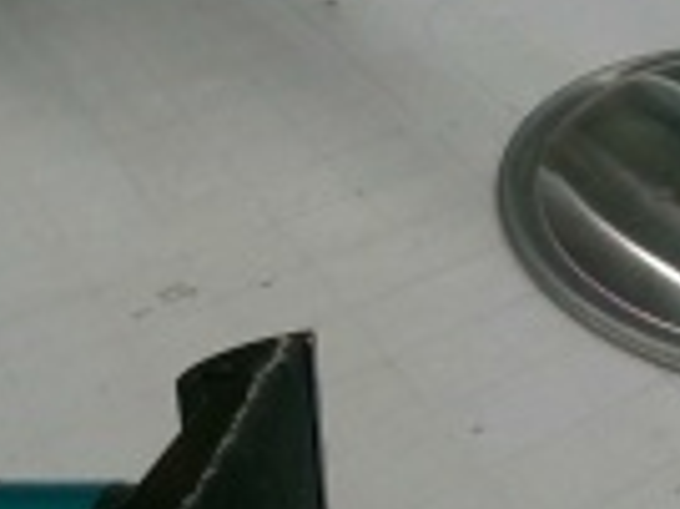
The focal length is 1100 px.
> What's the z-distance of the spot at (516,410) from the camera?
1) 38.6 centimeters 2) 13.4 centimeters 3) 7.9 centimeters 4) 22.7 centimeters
4
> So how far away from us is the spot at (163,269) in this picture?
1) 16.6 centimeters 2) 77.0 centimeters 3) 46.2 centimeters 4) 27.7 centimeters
4
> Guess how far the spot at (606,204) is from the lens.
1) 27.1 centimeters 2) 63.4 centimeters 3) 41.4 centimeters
1
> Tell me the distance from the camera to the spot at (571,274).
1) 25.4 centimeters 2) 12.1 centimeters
1
